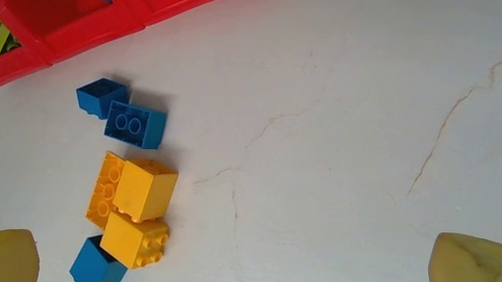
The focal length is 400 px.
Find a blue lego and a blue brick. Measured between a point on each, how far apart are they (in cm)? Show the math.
Blue lego: pixel (95, 271), depth ≈ 32.3 cm
Blue brick: pixel (136, 126), depth ≈ 33.7 cm
Difference across the image ≈ 12.1 cm
Depth difference = 33.7 - 32.3 = 1.4 cm
Straight-line distance = √(difference across the image² + depth difference²) = √(12.1² + 1.4²) = 12.2 cm
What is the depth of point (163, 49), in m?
0.35
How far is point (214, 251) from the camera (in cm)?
30.4
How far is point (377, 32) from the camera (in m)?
0.26
